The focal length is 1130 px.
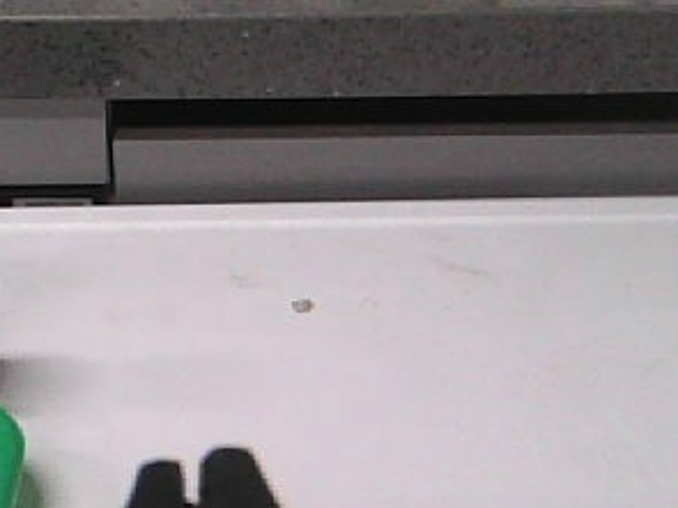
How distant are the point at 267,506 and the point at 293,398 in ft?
1.065

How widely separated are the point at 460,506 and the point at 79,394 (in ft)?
0.471

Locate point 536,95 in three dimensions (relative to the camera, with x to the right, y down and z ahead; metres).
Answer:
(0.095, -0.077, 0.570)

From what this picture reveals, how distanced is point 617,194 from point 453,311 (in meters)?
0.151

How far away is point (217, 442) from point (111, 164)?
19.8cm

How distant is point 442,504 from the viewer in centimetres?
38.1

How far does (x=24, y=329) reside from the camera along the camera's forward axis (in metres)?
0.452

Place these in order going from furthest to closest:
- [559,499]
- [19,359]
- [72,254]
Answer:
[72,254] > [19,359] > [559,499]

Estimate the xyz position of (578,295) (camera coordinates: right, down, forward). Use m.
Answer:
(0.100, 0.017, 0.501)

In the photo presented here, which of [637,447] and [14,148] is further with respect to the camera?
[14,148]

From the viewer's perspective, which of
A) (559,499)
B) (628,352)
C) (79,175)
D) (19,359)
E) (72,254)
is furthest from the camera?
(79,175)

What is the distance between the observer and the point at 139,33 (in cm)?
49.6

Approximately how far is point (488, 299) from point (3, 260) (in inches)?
8.42

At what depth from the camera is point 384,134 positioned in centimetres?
55.6

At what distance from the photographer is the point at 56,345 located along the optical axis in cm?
44.3

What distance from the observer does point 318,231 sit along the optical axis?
0.537 meters

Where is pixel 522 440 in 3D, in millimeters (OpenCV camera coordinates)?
(64, 65, 413)

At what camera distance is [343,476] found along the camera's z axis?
0.389 metres

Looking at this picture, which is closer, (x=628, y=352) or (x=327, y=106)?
(x=628, y=352)

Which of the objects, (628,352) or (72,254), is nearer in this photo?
(628,352)

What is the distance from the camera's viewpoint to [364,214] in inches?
21.83

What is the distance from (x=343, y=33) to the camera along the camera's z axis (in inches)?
20.01

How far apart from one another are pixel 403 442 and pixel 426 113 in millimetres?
210
